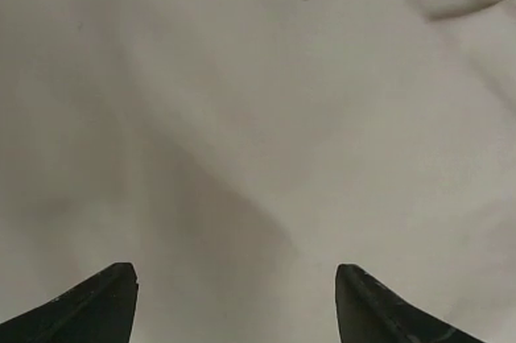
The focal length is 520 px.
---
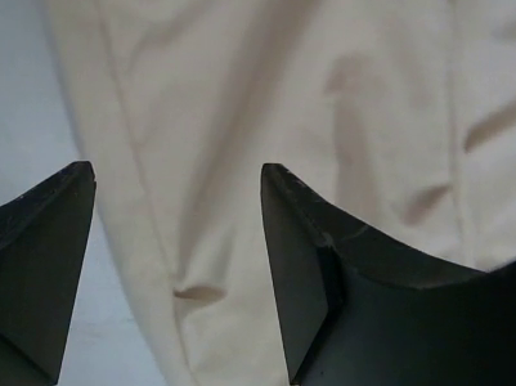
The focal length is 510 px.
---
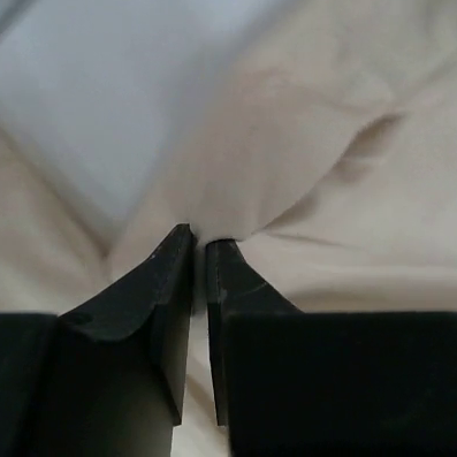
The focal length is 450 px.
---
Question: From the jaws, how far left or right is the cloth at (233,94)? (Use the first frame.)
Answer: About 0.5 cm left.

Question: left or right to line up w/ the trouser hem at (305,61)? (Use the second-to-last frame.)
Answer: That's right.

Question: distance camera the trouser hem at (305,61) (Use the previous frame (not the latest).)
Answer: The depth is 27.3 cm.

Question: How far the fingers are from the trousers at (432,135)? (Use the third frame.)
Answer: The trousers at (432,135) is 9.2 cm away.

